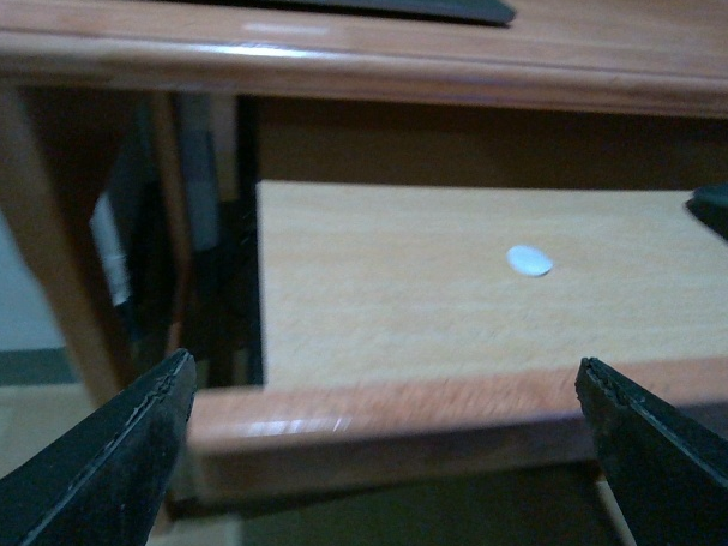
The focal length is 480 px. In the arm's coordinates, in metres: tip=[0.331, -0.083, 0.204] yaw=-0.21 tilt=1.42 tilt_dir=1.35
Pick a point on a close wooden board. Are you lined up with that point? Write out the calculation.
Close wooden board: at (390, 285)
Where the gripper would land, going straight down: (342, 524)
Error right in the picture ≈ 0.021 m
Error up in the picture ≈ 0.109 m
Picture right, in the arm's axes = (cos(yaw), sin(yaw)) = (cos(-0.21), sin(-0.21)) = (0.978, -0.208)
Picture up, in the arm's axes = (-sin(yaw), cos(yaw)) = (0.208, 0.978)
Move = error right × picture right + error up × picture up = 0.021 × (0.978, -0.208) + 0.109 × (0.208, 0.978) = (0.043, 0.102) m
New position = tip + move = (0.331, -0.083) + (0.043, 0.102) = (0.374, 0.019) m
Distance to move = √(0.043² + 0.102²) = 0.111 m
Lined up (within 0.02 m)? 0.111 ≥ 0.02, so no
